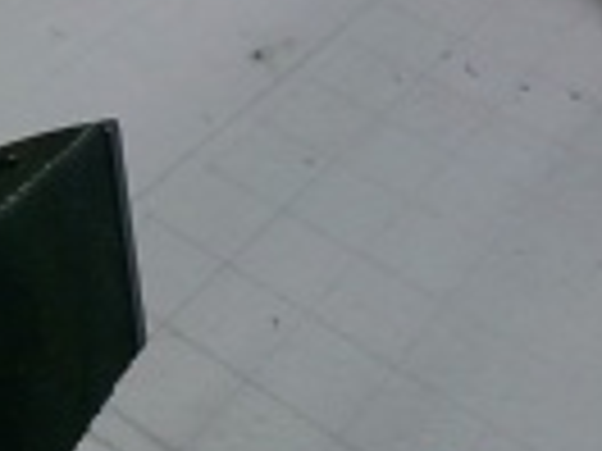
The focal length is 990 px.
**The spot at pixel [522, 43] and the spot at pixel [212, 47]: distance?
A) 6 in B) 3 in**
B

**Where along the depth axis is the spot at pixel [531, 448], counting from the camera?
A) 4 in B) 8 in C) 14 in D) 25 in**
B

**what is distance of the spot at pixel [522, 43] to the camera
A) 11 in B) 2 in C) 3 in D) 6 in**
A

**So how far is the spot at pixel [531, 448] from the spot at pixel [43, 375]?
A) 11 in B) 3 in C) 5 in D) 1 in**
C

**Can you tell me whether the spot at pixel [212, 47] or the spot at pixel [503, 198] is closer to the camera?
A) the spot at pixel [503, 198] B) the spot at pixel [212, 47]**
A

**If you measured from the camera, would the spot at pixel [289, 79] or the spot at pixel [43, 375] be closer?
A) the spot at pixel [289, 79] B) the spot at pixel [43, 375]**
B

